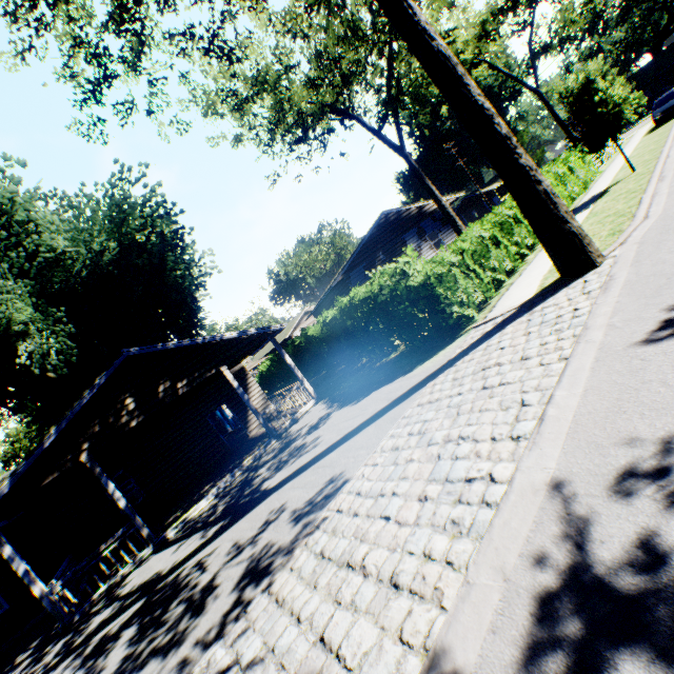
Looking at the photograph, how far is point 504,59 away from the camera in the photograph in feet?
117

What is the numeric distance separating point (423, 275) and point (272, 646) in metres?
8.67

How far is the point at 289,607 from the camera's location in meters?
4.14

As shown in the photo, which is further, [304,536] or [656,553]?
[304,536]

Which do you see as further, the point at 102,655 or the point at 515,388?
the point at 102,655

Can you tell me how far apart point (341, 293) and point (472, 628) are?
24950 millimetres

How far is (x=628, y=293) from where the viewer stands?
5.62m

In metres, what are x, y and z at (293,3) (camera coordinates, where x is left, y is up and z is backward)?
(1.78, 13.54, -13.69)

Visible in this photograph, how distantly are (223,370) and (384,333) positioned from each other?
6.43 m

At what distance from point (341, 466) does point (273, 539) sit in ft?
6.05

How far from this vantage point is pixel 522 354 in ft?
20.0

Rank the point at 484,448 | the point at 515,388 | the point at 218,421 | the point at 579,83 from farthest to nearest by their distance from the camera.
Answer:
the point at 218,421
the point at 579,83
the point at 515,388
the point at 484,448

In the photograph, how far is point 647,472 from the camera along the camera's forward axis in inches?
110

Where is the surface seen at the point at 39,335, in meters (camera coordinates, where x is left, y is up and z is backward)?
(15.96, 0.08, -18.08)

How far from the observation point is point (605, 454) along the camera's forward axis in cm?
321

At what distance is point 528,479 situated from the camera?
11.6ft

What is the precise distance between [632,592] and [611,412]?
6.46ft

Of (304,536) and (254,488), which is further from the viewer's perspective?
(254,488)

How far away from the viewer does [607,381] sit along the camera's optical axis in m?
4.08

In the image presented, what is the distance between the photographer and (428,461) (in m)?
4.94

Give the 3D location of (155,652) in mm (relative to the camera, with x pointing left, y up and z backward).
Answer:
(2853, -4954, -5293)

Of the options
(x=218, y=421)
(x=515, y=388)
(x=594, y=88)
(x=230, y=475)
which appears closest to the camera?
(x=515, y=388)

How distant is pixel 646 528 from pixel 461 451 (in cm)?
226
